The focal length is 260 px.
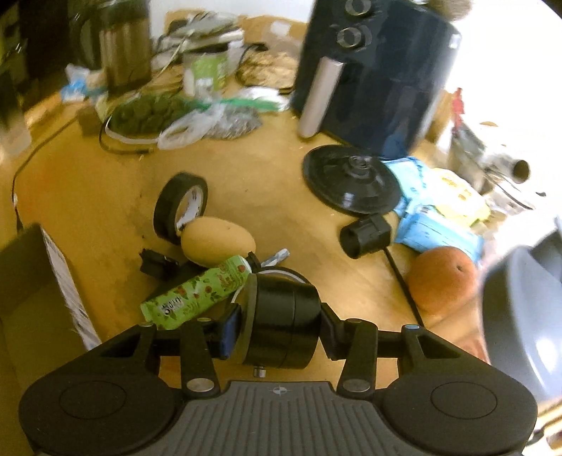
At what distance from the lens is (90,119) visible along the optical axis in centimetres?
36.3

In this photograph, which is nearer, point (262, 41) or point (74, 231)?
point (74, 231)

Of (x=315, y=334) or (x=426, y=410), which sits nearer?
(x=426, y=410)

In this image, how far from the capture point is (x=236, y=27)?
0.459m

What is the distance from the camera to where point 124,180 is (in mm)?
324

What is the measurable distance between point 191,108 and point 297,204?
0.262m

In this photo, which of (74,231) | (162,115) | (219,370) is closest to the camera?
(219,370)

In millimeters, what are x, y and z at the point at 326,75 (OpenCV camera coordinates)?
(63, -215, 326)

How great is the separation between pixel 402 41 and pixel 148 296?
44.4cm

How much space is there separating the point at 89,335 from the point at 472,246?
1.402 feet

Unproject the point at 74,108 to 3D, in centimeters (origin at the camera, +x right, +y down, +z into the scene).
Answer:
(-50.8, -31.0, 46.3)

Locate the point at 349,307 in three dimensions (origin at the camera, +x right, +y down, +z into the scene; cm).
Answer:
(7.0, 8.1, 25.7)

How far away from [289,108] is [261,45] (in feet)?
1.173

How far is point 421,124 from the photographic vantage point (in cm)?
38.3

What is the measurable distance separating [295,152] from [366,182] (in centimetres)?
12.5

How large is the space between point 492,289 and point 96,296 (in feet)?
1.044

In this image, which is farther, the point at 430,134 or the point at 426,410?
the point at 430,134

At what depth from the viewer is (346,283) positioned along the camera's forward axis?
274 mm

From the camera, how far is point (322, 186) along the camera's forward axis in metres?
0.345

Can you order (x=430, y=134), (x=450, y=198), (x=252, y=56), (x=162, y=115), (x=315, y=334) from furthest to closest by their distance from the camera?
(x=252, y=56), (x=430, y=134), (x=162, y=115), (x=450, y=198), (x=315, y=334)

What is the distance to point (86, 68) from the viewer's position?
0.445m

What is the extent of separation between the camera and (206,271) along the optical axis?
21.4cm

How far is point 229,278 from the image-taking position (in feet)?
0.688
